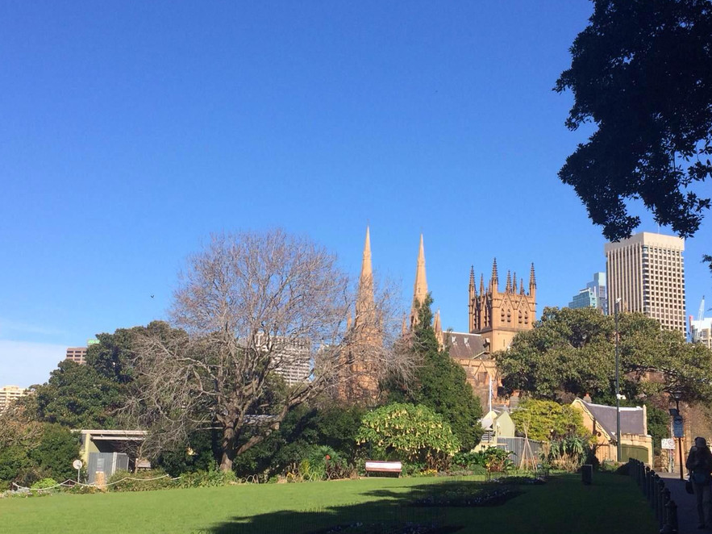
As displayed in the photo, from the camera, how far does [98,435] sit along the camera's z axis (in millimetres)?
45347

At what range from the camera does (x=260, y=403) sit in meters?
38.1

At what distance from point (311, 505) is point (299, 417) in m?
16.8

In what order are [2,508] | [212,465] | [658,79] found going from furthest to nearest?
[212,465], [2,508], [658,79]

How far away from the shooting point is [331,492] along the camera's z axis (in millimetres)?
25302

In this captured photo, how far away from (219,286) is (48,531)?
20.9m

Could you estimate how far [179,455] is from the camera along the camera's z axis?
3541 cm

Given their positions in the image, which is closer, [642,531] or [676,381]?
[642,531]

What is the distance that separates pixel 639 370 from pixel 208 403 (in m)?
48.8

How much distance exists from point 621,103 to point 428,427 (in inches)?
1046

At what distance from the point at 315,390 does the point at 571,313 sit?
49804 mm

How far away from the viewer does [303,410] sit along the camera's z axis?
37812 millimetres

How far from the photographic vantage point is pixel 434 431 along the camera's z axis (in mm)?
37270

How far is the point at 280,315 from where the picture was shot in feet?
116

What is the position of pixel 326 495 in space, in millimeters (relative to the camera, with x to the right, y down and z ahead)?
(-860, 6785, 23787)

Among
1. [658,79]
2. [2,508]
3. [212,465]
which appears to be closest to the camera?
[658,79]

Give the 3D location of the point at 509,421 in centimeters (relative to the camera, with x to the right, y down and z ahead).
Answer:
(1116, 1125, 5806)

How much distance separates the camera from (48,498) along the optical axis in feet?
85.9

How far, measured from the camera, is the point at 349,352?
3638 cm

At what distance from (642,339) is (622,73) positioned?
208ft

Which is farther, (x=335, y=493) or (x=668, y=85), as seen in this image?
(x=335, y=493)

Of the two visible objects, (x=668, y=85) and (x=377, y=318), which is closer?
(x=668, y=85)

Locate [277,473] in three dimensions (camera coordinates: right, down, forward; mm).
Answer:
(-3597, 9521, 36942)
